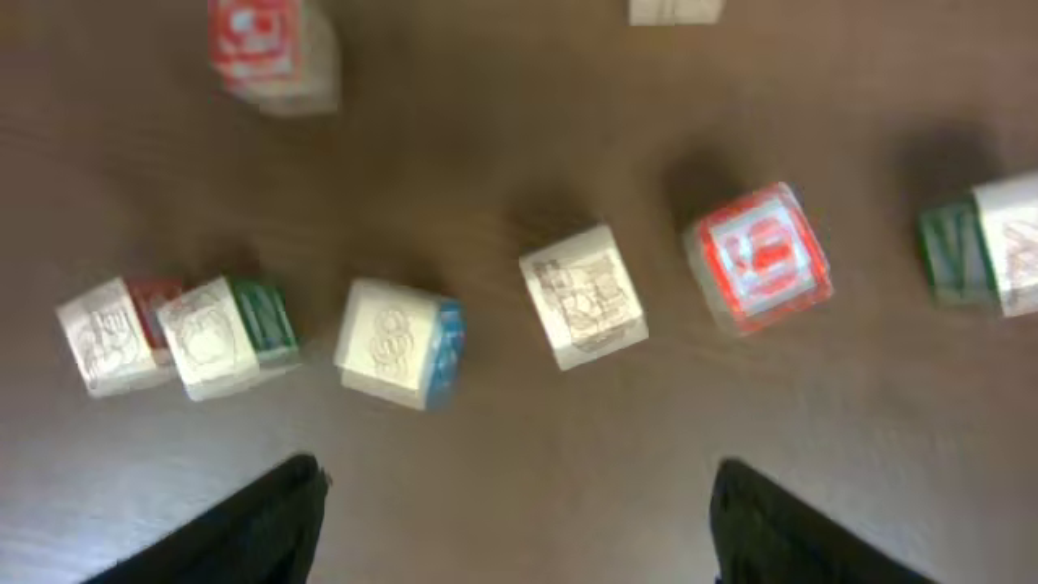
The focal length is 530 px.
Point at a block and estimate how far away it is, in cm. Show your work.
Pixel: (574, 273)
Endpoints: (562, 242), (607, 355)
Span in pixels = √((607 - 562)² + (355 - 242)²) = 122 px
Real span ≈ 3.8 cm
Distance from the camera = focal length × real span / span in pixels = 530 × 3.8 / 122 = 16.5 cm
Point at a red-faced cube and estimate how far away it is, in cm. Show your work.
Pixel: (758, 261)
Endpoints: (732, 204), (782, 315)
Span in pixels = √((782 - 732)² + (315 - 204)²) = 122 px
Real span ≈ 3.6 cm
Distance from the camera = focal length × real span / span in pixels = 530 × 3.6 / 122 = 15.6 cm
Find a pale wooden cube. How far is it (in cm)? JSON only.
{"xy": [224, 322], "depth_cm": 18.2}
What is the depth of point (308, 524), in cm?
9.0
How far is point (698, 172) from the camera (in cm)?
18.7
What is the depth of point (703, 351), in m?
0.186
